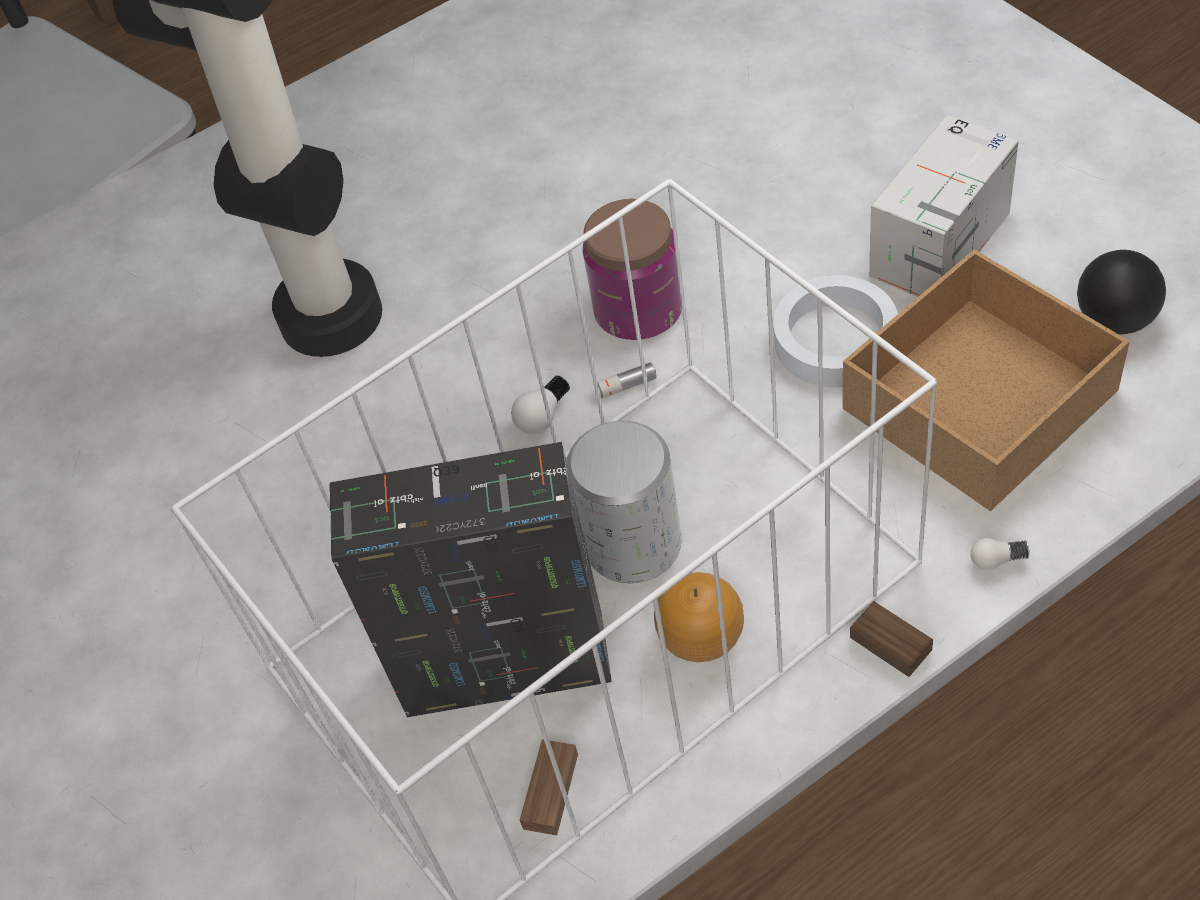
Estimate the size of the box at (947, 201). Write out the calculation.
Physical size ≈ 15.3 cm
Opposite edges: (881, 281), (1003, 135)
Size in the image = √((1003 − 881)² + (281 − 135)²) = 190 px
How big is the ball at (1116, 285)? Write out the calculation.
Physical size ≈ 6.5 cm
Opposite edges: (1086, 268), (1159, 311)
Size in the image = √((1159 − 1086)² + (311 − 268)²) = 85 px
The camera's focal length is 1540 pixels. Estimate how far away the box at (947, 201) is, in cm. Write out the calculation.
Distance = focal length × physical size / size in the image = 1540 × 15.3 / 190 = 124.0 cm
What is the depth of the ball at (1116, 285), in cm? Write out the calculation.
Distance = focal length × physical size / size in the image = 1540 × 6.5 / 85 = 117.8 cm
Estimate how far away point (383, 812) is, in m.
1.06
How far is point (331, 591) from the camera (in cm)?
118.0
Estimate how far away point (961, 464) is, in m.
1.14
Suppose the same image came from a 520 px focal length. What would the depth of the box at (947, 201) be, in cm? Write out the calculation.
Distance = focal length × physical size / size in the image = 520 × 15.3 / 190 = 41.9 cm
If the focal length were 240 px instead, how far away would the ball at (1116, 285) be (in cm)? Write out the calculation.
Distance = focal length × physical size / size in the image = 240 × 6.5 / 85 = 18.4 cm
